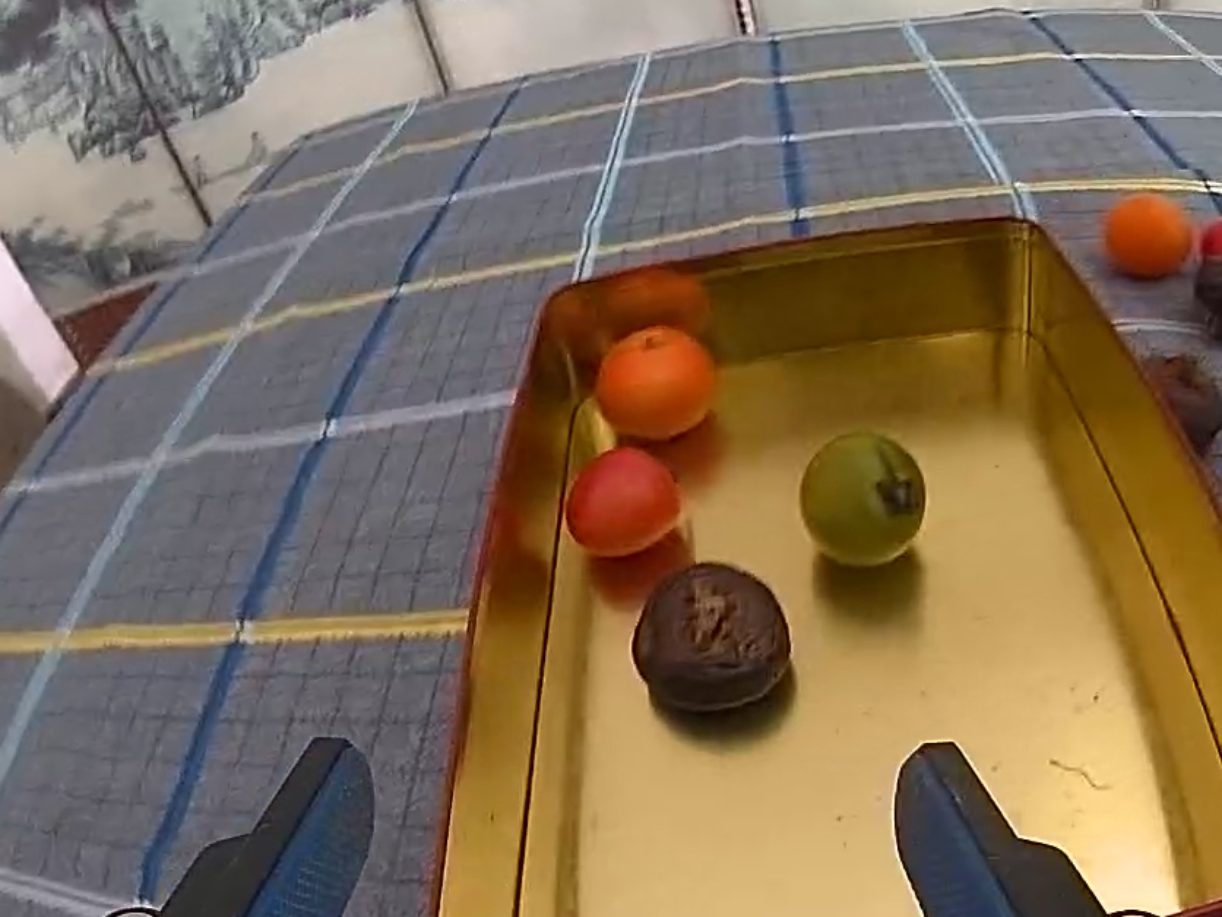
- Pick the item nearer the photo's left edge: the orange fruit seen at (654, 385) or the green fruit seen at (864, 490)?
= the orange fruit
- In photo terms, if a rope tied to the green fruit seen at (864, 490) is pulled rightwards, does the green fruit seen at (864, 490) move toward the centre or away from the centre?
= away from the centre
